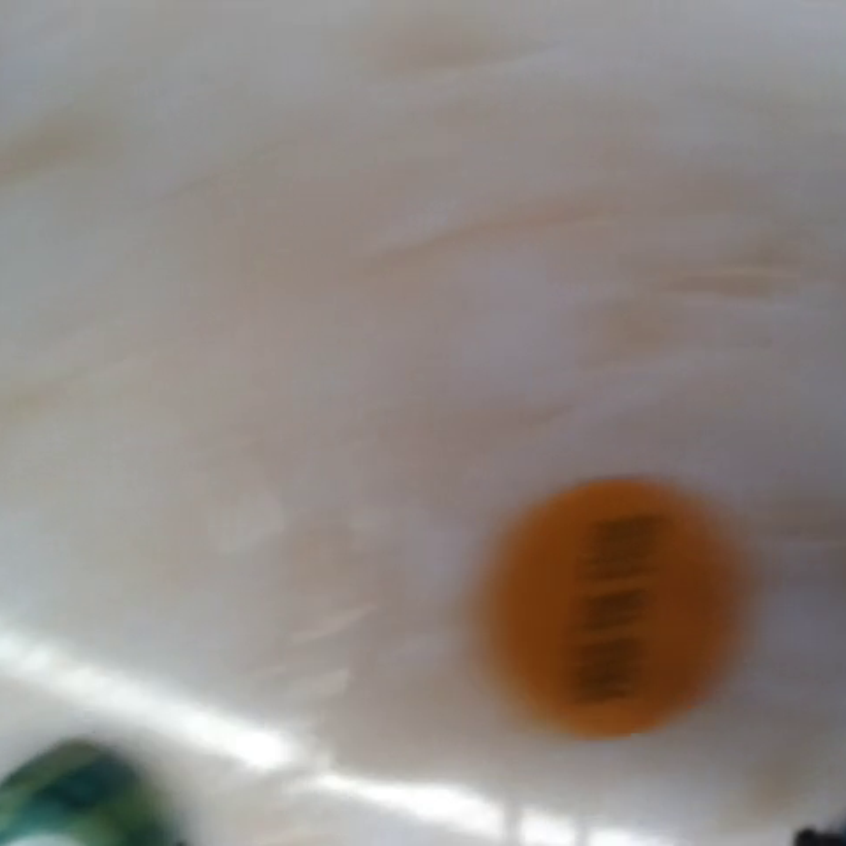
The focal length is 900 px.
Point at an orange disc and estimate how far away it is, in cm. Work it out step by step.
Position in the image: (614, 598)
Edge pixels: (615, 480), (615, 735)
Span in pixels = 735 − 480 = 255 px
True span ≈ 4.9 cm
Distance from the camera = focal length × true span / span in pixels = 900 × 4.9 / 255 = 17.3 cm
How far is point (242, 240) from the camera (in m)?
0.17
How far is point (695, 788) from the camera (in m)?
0.17
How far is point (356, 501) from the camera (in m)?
0.17
